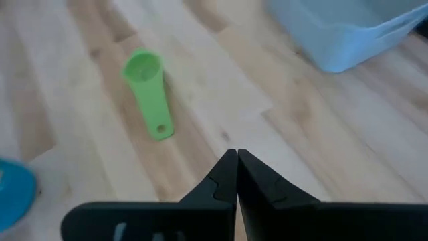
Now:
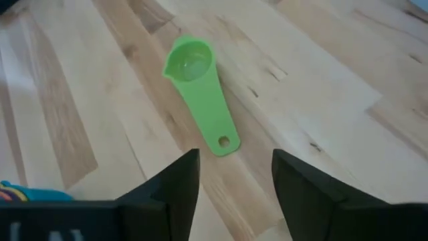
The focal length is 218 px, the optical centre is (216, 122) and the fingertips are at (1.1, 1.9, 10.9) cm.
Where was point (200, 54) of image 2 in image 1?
[153, 63]
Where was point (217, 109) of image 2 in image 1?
[158, 104]
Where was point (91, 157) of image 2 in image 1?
[50, 137]
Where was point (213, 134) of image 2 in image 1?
[154, 123]
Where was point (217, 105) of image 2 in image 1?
[159, 101]
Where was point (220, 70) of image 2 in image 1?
[166, 76]
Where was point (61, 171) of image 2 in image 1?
[20, 148]
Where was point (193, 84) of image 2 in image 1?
[144, 84]
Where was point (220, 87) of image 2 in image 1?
[163, 88]
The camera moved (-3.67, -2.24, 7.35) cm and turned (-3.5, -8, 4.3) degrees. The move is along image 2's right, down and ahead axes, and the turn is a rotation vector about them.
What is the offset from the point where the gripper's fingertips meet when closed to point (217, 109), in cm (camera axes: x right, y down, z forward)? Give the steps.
Same point in image 1: (158, 104)
Lens distortion: small
With the camera's turn undone = (158, 104) rotated by (3.5, 8, -4.3) degrees = (188, 94)
Shift in x = 188 − 217 = -29 px
Pixels from centre = 188 − 216 = -28 px
Depth = (focal length × move right − pixels from centre × move ahead) ÷ shift = (218 × (-3.67) − (-28) × 7.35) ÷ (-29) = (-800.06 − (-205.8)) ÷ (-29) = -594.26 ÷ (-29) = 20.5 cm
Right of the camera = (x − centre x) × depth ÷ focal length = (217 − 216) × 20.5 ÷ 218 = 0.1 cm
Down from the camera = (y − centre y) × depth ÷ focal length = (109 − 122) × 20.5 ÷ 218 = -1.2 cm
From the fingertips = (right, down, depth) − fingertips = (0.1, -1.2, 20.5) − (1.1, 1.9, 10.9) = (-1.0, -3.1, 9.6) cm
Would the fingertips close on that exact spot? no
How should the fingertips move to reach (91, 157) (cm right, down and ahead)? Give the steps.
Same point in image 1: (50, 137)
Lens distortion: small
With the camera's turn undone = (50, 137) rotated by (3.5, 8, -4.3) degrees = (95, 133)
Shift in y = 133 − 157 = -24 px
Pixels from centre = 133 − 122 = 11 px
Depth = (focal length × move down − pixels from centre × move ahead) ÷ shift = (218 × (-2.24) − 11 × 7.35) ÷ (-24) = (-488.32 − 80.85) ÷ (-24) = -569.17 ÷ (-24) = 23.7 cm
Right of the camera ≈ -13.8 cm
Down from the camera ≈ 3.9 cm
From the fingertips = (right, down, depth) − fingertips = (-13.8, 3.9, 23.7) − (1.1, 1.9, 10.9) = (-14.9, 2.0, 12.8) cm
Would the fingertips close on that exact spot? no
